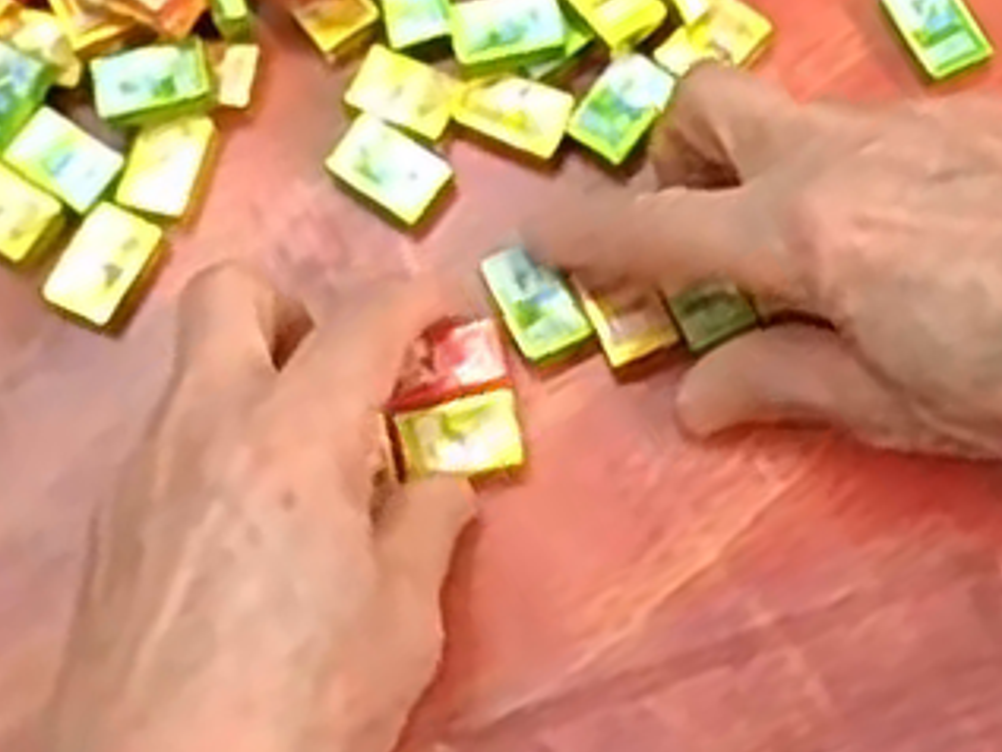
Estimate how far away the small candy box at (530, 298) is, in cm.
41.3
